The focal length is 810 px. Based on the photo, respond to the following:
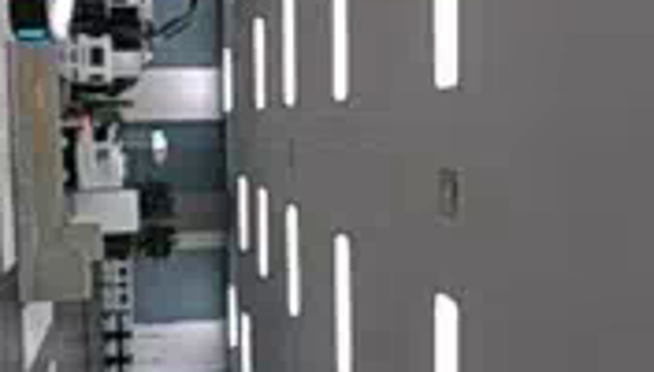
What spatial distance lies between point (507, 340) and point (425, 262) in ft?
3.751

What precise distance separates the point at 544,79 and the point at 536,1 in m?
0.344

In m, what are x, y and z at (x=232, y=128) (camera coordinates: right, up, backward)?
(-1.370, 0.829, -11.542)

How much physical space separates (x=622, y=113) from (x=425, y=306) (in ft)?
7.522

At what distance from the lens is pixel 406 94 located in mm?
5154

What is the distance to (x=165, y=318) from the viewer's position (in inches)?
462.93

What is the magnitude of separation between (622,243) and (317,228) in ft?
16.639

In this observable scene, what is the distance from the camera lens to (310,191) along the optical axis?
26.267ft

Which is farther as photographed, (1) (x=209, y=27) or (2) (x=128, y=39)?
(1) (x=209, y=27)

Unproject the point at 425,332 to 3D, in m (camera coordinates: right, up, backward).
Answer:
(0.587, -0.885, -4.904)

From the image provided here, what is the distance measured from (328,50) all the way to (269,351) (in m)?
4.478

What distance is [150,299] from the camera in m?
11.748

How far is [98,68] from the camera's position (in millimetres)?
9085

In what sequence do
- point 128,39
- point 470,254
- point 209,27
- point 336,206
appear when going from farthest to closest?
point 209,27 → point 128,39 → point 336,206 → point 470,254

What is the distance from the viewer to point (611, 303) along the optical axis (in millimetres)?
2978

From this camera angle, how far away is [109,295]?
1191.1 centimetres

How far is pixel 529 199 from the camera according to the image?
3.585 metres

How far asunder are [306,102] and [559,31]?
4.858 metres

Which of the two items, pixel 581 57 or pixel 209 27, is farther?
pixel 209 27

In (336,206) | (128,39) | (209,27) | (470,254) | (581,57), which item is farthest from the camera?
(209,27)

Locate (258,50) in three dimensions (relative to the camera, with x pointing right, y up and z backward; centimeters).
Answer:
(-88.7, 173.5, -1026.8)

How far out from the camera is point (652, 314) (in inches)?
107.55
